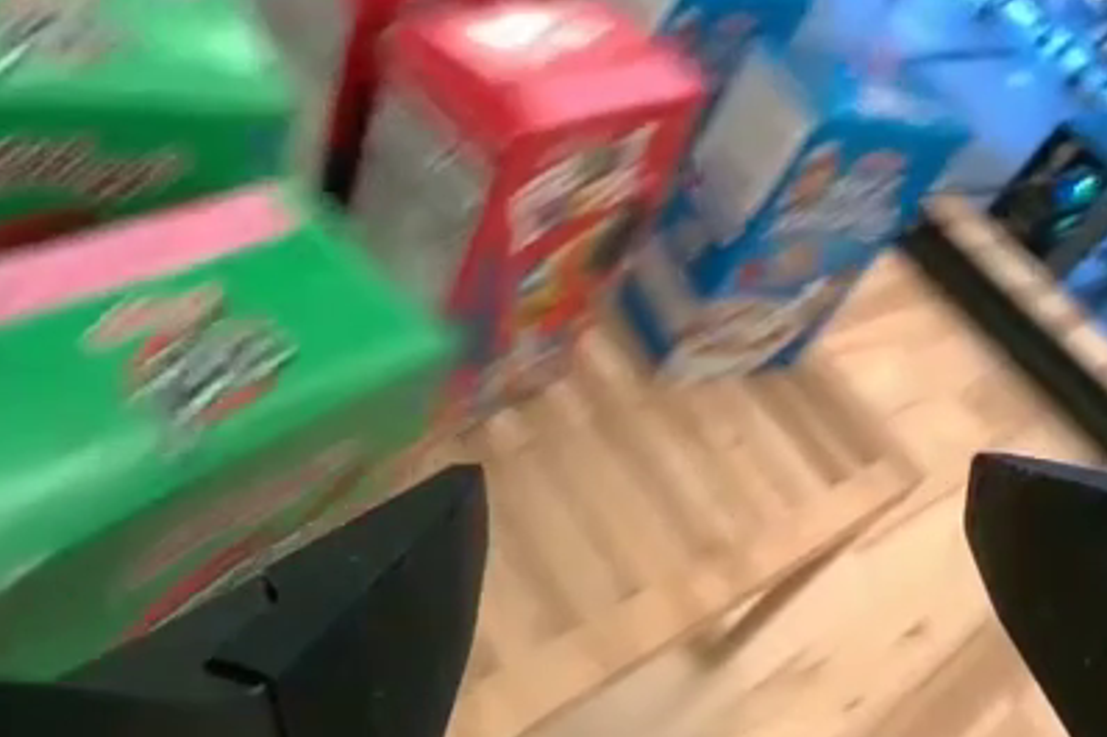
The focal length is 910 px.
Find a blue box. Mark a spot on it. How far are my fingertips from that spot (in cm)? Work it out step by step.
Where the fingertips would meet: pixel (726, 504), depth ≈ 11.0 cm
Blue box: pixel (830, 143), depth ≈ 26.6 cm
Forward = object depth - fingertip depth = 26.6 - 11.0 = 15.6 cm
Right of the fingertips ≈ 4.5 cm
Down from the fingertips ≈ -7.9 cm
Total distance = √(forward² + right² + down²) = √(15.6² + 4.5² + (-7.9)²) = 18.1 cm
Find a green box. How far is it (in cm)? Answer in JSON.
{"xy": [6, 98], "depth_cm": 12.8}
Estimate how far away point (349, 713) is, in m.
0.070
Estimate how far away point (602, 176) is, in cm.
21.8
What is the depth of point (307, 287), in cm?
14.3
